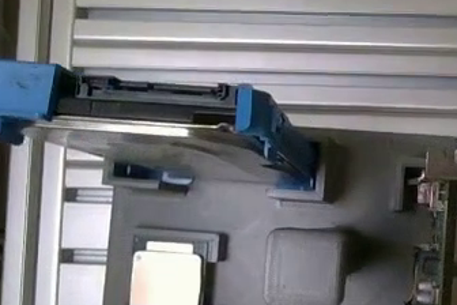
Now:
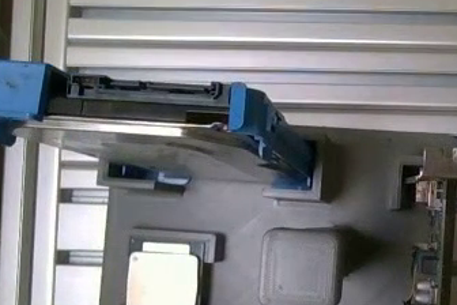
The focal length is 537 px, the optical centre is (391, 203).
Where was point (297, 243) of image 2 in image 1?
[300, 243]
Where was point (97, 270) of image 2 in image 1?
[101, 268]
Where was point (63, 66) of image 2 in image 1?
[69, 66]
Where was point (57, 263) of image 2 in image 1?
[61, 261]
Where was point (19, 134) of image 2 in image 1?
[27, 133]
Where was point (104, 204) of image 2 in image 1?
[108, 204]
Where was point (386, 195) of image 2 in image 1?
[389, 196]
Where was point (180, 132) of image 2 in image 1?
[186, 133]
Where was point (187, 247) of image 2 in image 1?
[190, 246]
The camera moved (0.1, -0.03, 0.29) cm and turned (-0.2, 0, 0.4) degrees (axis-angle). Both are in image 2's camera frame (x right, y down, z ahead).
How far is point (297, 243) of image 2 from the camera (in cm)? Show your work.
In image 1: (300, 243)
Lens distortion: small
Corrected for the turn = (300, 243) rotated by (0.2, 0, -0.4) degrees = (300, 242)
Shift in x = 300 - 297 = 3 px, too small to triangulate
Estimated depth ≈ 19.2 cm
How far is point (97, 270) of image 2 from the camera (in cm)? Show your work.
In image 1: (101, 268)
Lens distortion: small
Corrected for the turn = (101, 268) rotated by (0.2, 0, -0.4) degrees = (102, 268)
Shift in x = 102 - 97 = 5 px, too small to triangulate
Estimated depth ≈ 33.9 cm
